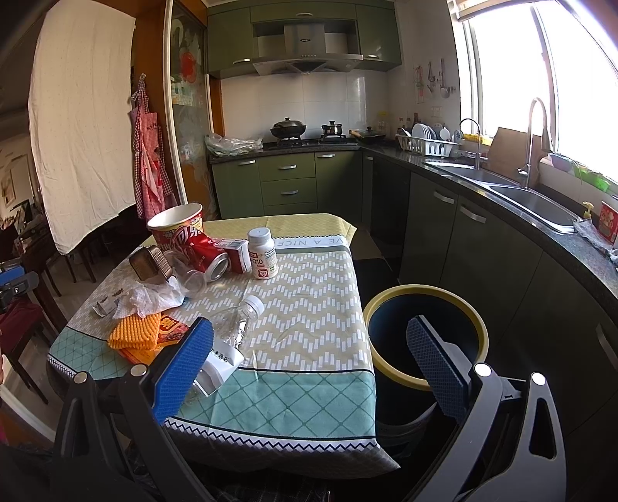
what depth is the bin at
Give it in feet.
Approximately 1.4 feet.
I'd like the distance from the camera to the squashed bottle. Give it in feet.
I'd estimate 0.8 feet.
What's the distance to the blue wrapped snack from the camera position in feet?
The camera can't see the blue wrapped snack from here.
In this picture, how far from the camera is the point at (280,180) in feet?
Approximately 6.3 feet.
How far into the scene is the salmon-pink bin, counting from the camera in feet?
The camera can't see the salmon-pink bin from here.
